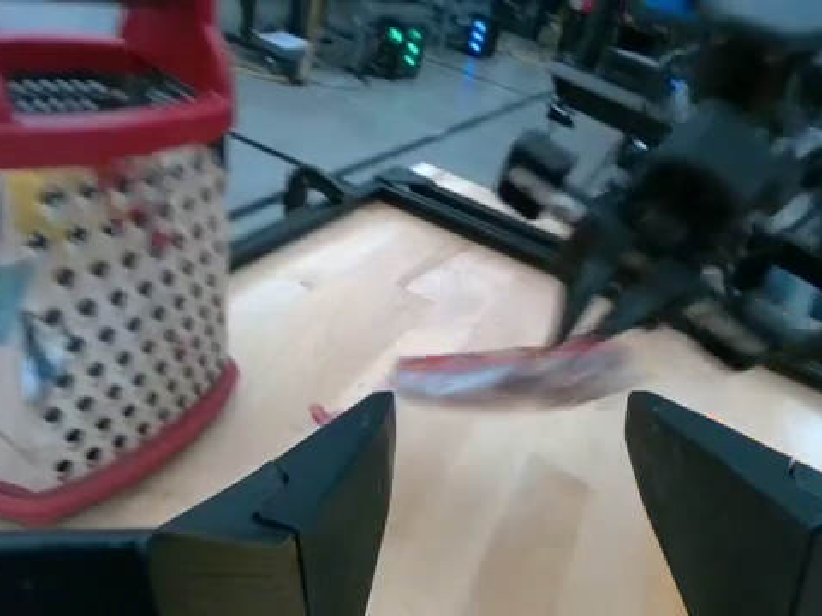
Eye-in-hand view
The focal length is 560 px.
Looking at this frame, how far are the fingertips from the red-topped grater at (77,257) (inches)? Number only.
7.5
